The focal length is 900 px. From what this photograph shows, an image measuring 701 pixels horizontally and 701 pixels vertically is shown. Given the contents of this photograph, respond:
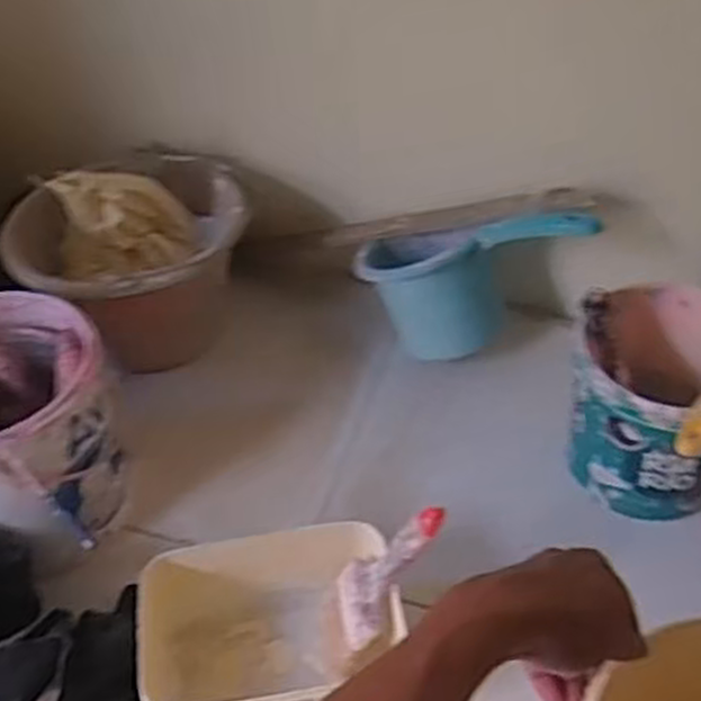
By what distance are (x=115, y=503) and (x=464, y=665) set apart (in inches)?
18.95

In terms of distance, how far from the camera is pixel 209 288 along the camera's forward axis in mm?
971

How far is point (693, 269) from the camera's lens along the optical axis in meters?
0.968

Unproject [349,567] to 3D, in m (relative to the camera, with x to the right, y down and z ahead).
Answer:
(-0.001, 0.176, 0.726)

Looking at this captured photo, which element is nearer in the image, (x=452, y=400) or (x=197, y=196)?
(x=452, y=400)

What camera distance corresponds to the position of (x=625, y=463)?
2.542ft

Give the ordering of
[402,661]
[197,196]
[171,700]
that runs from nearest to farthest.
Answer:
[402,661] → [171,700] → [197,196]

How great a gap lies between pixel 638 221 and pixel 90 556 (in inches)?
26.28

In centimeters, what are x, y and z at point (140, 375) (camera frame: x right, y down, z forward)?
(-21.7, 2.6, 92.4)

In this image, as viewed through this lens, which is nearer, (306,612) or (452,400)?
(306,612)

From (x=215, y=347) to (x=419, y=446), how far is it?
24.3 cm

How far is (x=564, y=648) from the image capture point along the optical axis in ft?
1.492

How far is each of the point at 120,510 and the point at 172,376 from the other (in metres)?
0.156

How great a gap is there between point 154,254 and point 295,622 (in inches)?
16.67

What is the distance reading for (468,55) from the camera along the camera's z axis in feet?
3.718

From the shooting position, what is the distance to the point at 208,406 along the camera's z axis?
0.919 meters

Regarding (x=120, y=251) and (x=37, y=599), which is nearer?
(x=37, y=599)

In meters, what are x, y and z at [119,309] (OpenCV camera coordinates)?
(-0.235, -0.041, 0.914)

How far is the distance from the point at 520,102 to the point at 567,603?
2.599 ft

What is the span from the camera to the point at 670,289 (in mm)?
807

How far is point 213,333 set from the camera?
956mm

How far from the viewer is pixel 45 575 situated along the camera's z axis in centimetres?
77.6

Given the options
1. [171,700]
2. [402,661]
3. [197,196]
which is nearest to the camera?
[402,661]
